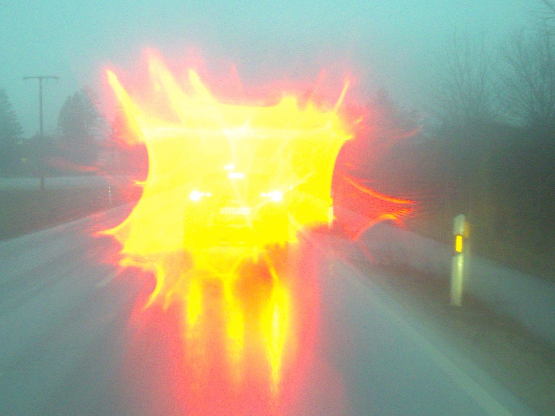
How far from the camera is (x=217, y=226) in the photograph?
887 inches

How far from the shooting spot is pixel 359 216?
36676 mm

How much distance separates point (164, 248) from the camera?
2245 centimetres

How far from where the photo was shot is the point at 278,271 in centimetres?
2258

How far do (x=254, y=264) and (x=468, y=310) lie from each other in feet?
22.2

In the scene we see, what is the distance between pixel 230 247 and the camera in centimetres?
2262

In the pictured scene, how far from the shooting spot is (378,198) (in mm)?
36732

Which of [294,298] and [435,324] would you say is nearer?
[435,324]

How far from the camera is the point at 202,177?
22430mm

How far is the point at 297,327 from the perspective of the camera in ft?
73.8

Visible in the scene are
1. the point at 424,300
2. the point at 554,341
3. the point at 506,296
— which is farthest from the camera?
the point at 424,300

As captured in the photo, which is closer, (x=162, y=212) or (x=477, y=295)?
(x=477, y=295)

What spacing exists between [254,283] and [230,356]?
1220 millimetres

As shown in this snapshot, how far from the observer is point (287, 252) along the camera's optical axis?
73.9 feet

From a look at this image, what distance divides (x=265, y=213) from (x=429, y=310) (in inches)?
257

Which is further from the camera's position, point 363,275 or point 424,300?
point 363,275

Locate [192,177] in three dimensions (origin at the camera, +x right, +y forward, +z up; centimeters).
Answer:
(-135, 2247, 48)

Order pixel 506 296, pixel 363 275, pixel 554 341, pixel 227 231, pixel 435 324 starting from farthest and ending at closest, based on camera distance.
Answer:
pixel 227 231 → pixel 363 275 → pixel 506 296 → pixel 435 324 → pixel 554 341

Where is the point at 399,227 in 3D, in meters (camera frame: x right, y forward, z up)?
(1.42, 16.49, -0.23)

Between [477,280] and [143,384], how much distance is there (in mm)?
7047

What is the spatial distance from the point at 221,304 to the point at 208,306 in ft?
0.72

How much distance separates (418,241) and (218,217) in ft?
21.3

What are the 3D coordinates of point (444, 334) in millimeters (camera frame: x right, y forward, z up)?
(1648, 14028, -1247)
